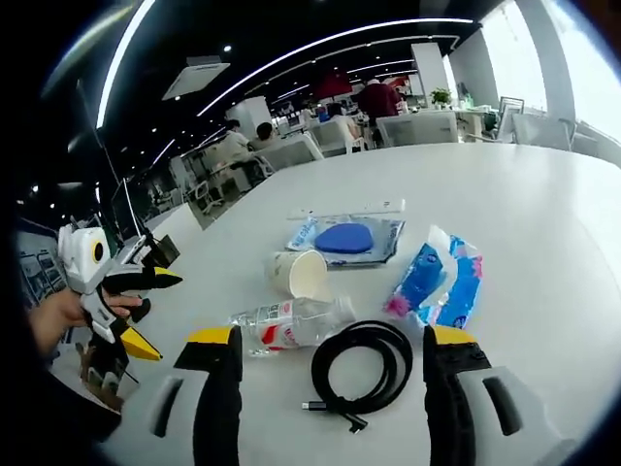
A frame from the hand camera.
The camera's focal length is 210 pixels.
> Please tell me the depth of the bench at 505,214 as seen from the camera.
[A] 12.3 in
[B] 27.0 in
A
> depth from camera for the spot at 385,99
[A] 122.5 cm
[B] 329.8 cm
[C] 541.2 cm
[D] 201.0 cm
D
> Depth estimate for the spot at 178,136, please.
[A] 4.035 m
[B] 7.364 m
A
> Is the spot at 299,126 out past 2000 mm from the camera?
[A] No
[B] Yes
B
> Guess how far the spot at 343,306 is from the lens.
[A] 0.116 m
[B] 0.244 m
B
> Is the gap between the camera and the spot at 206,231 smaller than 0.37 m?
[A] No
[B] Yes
A
